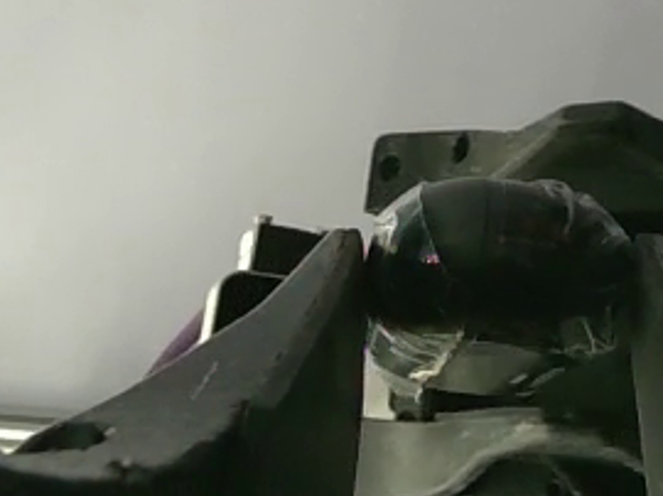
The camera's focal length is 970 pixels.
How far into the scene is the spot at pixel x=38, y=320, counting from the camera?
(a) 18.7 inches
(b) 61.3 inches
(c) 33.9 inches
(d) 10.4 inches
(c)

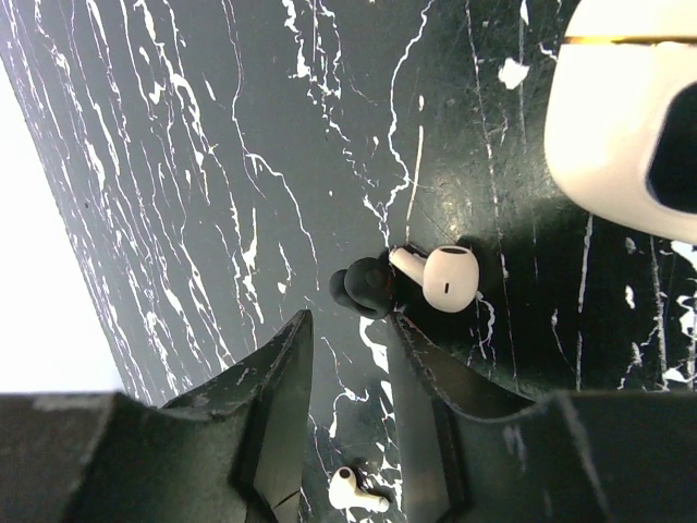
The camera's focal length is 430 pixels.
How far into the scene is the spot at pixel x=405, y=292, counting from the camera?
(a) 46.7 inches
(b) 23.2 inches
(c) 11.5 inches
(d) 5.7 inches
(d)

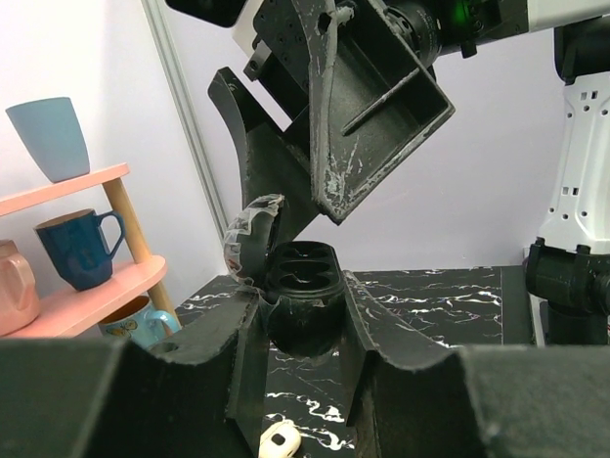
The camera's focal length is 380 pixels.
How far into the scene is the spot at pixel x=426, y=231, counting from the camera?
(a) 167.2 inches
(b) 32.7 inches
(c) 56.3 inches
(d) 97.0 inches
(b)

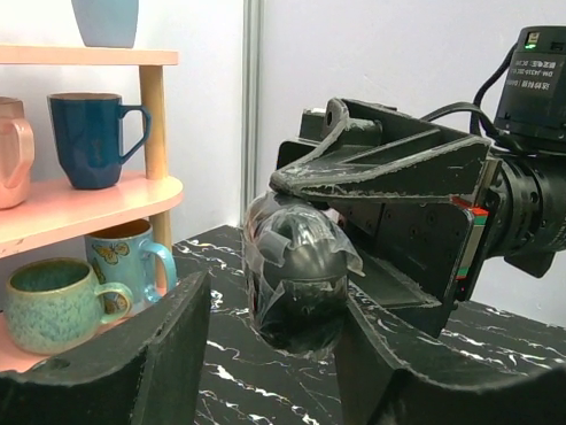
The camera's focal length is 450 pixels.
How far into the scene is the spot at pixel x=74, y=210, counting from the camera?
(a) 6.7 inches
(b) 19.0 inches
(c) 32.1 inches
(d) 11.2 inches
(b)

